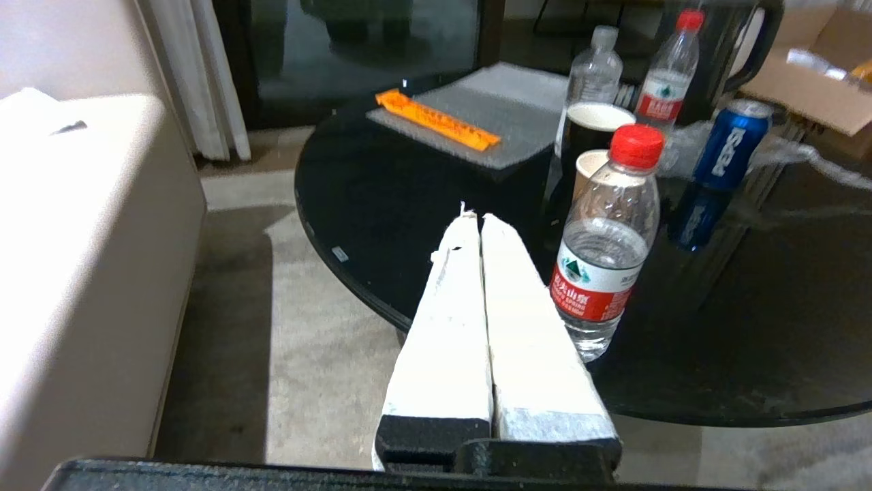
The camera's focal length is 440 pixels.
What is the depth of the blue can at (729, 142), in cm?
57.4
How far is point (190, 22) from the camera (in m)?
1.215
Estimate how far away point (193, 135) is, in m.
1.441
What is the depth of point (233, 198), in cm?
137.0
